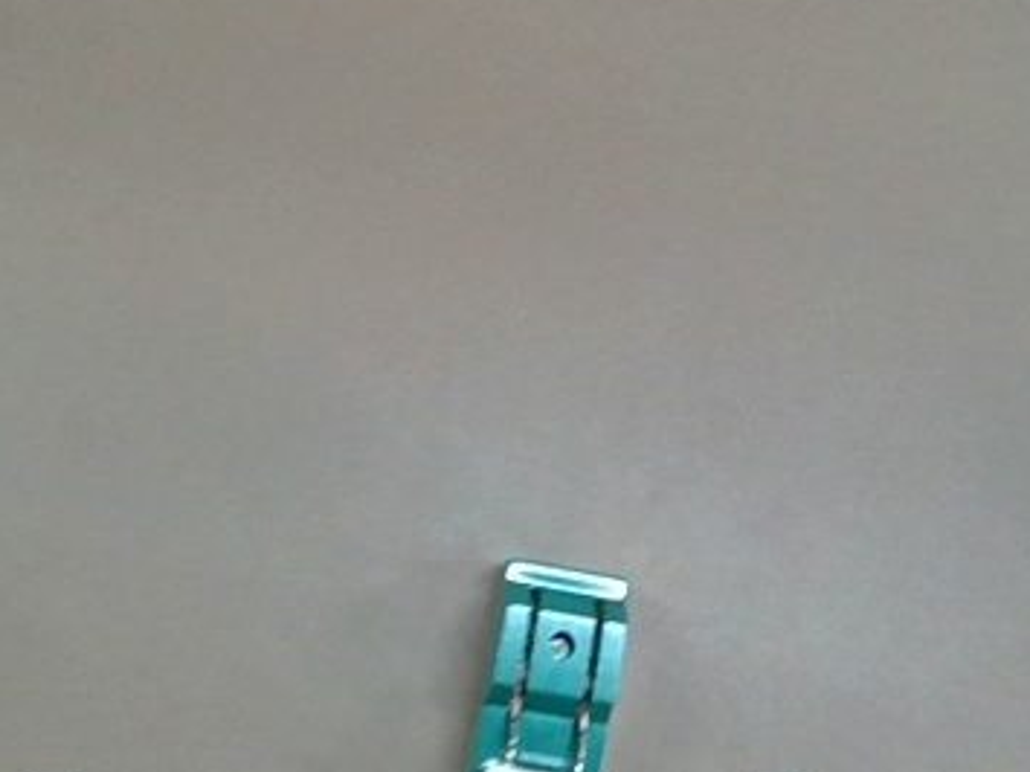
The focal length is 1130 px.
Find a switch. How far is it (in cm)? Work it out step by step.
Location: (552, 727)
Endpoints: (474, 741), (605, 765)
Span in the image = √((605 − 474)² + (765 − 741)²) = 133 px
True span ≈ 4.4 cm
Depth = focal length × true span ÷ span in the image = 1130 × 4.4 ÷ 133 = 37.4 cm
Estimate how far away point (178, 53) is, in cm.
45.4
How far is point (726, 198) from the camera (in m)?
0.456
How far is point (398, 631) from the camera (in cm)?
40.6
